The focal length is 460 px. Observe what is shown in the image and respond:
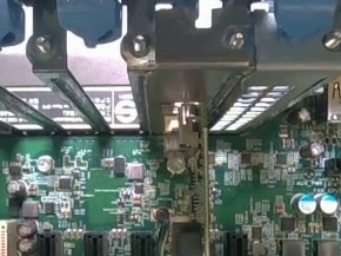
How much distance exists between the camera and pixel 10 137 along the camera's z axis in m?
0.207

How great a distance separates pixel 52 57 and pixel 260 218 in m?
0.136

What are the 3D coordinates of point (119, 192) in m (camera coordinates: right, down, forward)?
(-0.023, 0.029, 0.206)

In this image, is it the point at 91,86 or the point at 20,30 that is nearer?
the point at 20,30

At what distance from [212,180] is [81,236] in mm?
64

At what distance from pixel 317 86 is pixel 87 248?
0.405 feet

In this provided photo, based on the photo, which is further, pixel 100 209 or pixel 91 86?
pixel 100 209

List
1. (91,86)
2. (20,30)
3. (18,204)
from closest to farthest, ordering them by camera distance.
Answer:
(20,30), (91,86), (18,204)

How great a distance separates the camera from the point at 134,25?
100 millimetres

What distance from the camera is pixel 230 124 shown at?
181 mm

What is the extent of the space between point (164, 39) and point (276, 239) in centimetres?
13.4

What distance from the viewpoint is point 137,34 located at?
0.100 meters

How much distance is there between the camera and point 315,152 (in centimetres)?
20.4

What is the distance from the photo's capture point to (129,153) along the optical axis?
20.8 centimetres

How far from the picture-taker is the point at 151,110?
14.8 centimetres

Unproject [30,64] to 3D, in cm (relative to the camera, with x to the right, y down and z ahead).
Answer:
(-3.3, -1.5, 10.7)

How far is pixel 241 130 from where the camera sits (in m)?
0.199
